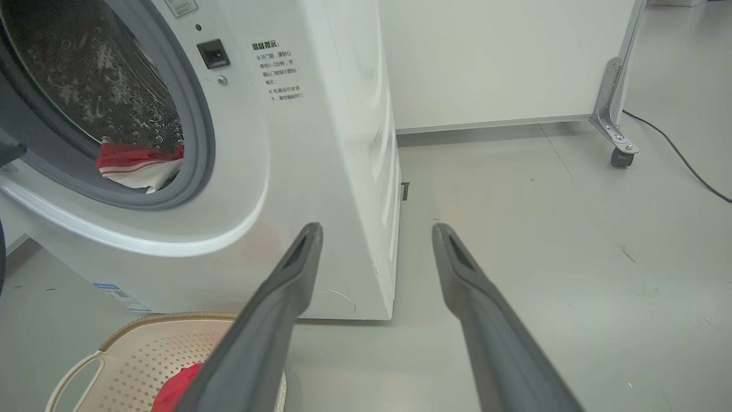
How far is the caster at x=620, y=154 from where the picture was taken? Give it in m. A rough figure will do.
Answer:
0.66 metres
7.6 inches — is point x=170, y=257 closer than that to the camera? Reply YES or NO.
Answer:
NO
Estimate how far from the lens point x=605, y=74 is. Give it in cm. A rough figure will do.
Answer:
70 centimetres
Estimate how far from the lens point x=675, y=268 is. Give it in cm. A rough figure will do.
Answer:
47 centimetres
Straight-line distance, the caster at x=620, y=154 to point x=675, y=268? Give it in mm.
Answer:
313 millimetres
